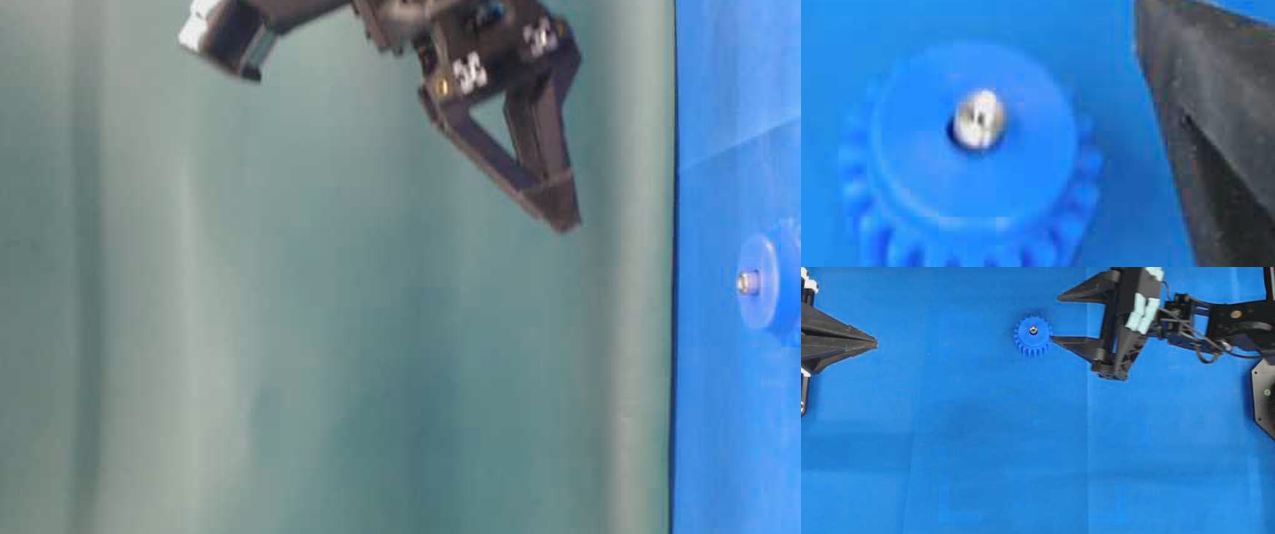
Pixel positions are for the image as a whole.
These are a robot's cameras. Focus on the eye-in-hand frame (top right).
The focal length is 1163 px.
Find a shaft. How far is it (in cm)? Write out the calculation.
Location: (979, 120)
Opposite edges: (969, 151), (989, 90)
Size in pixels = √((989 − 969)² + (151 − 90)²) = 64 px
Real size ≈ 1.6 cm
Distance = focal length × real size / size in pixels = 1163 × 1.6 / 64 = 29.1 cm
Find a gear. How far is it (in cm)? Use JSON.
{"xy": [968, 196], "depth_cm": 26.2}
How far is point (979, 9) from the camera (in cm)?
34.0
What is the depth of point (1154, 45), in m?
0.147
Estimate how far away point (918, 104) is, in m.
0.274
